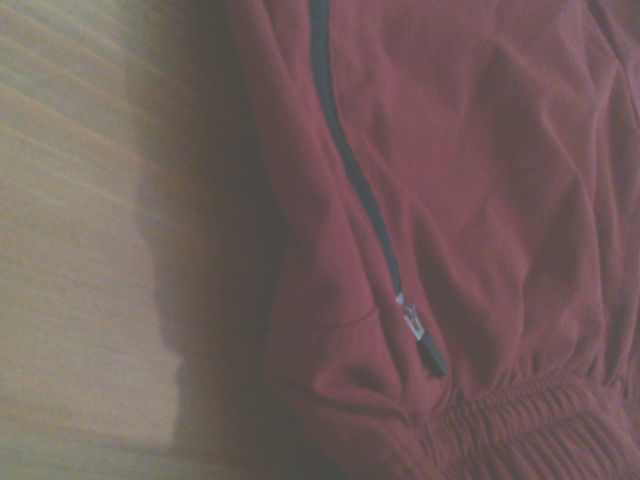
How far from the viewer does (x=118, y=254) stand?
111 mm

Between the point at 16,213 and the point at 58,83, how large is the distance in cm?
2.5

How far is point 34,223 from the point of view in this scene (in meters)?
0.102

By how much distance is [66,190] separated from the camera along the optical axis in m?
0.107

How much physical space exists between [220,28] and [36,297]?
0.224 feet

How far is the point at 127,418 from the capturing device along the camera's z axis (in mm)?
109

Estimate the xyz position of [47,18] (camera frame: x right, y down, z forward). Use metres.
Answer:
(-0.048, -0.039, 0.108)

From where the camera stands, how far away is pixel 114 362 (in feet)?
0.357

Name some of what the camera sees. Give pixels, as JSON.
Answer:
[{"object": "zipper", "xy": [364, 200]}]

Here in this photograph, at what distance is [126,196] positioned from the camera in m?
0.113

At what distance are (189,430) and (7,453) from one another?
1.27 inches

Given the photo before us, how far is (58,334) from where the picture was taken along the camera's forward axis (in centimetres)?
10.3

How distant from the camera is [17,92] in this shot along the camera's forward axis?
0.103m

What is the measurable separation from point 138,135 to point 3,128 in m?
0.024

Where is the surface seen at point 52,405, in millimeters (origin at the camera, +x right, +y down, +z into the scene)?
(-44, 27, 101)
